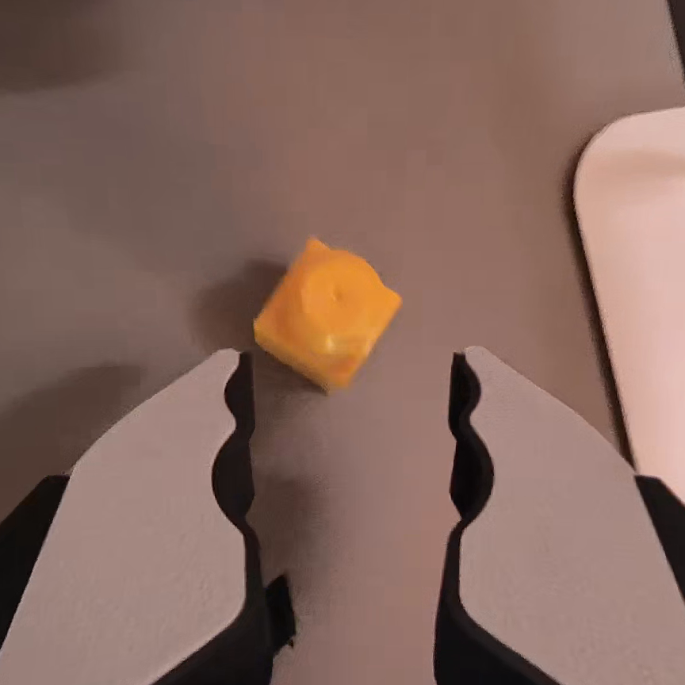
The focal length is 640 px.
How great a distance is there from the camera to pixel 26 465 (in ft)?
0.66

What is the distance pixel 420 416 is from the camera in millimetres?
218

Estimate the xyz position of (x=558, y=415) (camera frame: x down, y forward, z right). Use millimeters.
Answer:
(13, 105, 36)

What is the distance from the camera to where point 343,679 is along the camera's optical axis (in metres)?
0.20

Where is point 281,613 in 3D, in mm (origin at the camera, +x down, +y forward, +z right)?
(91, 204, -20)

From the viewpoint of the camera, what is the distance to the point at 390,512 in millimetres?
213

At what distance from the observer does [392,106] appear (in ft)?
0.76

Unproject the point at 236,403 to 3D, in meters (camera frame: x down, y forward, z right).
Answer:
(0.012, 0.114, -0.019)

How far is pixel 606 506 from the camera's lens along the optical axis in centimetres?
8.5

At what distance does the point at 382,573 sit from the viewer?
210 mm

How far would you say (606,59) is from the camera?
24.3cm

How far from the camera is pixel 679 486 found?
0.22 meters
